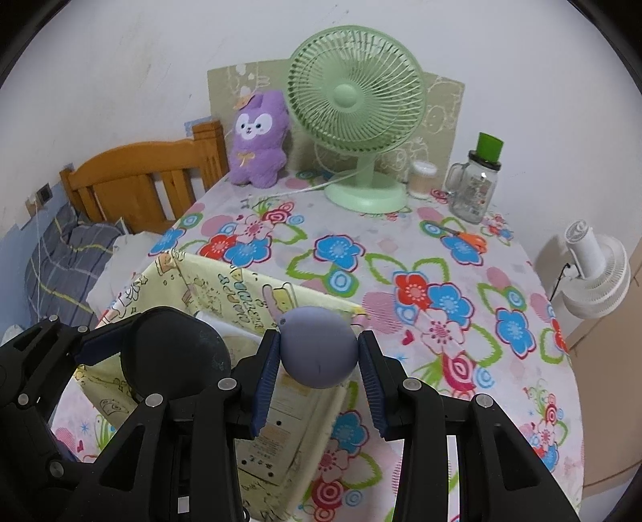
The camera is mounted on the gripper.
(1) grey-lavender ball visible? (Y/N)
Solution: Y.
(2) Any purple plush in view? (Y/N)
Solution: Y.
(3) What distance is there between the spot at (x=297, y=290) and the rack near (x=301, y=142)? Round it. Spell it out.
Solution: Rack not found.
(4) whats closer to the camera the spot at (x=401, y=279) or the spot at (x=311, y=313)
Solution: The spot at (x=311, y=313).
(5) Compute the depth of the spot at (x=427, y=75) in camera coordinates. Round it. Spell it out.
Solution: Fourteen inches.
